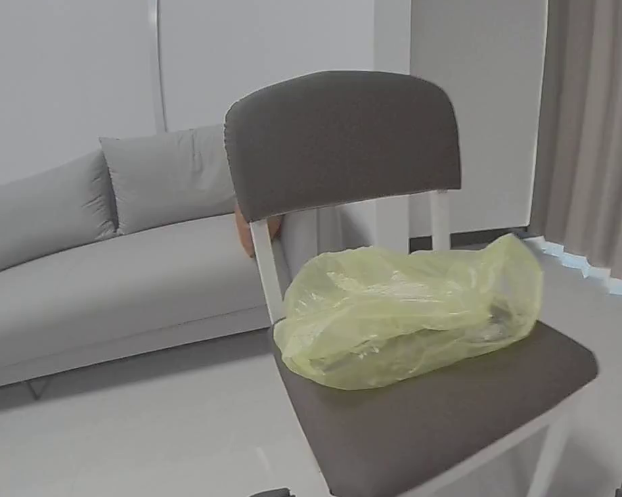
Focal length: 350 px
Prompt: Tell me how far into the scene the spot at pixel 615,32 sits, measured from the camera. Answer in centimeters.
Response: approximately 117.8 cm

Prompt: Which is closer: the spot at pixel 517,333, the spot at pixel 214,424?
Response: the spot at pixel 517,333

Prompt: How far is the spot at pixel 175,45 from me, looking through this camera? Answer in centimeters.
Response: approximately 159.4 cm

Prompt: Compute the norm of the vector from the spot at pixel 543,124 to the spot at pixel 147,413. Answer in centimeters.
Response: approximately 240.0 cm

Prompt: distance camera the spot at pixel 147,413
Answer in centimeters.
Response: approximately 106.1 cm

Prompt: How far is the spot at pixel 583,208 from me, looking through this camera? Answer in centimeters.
Response: approximately 149.4 cm

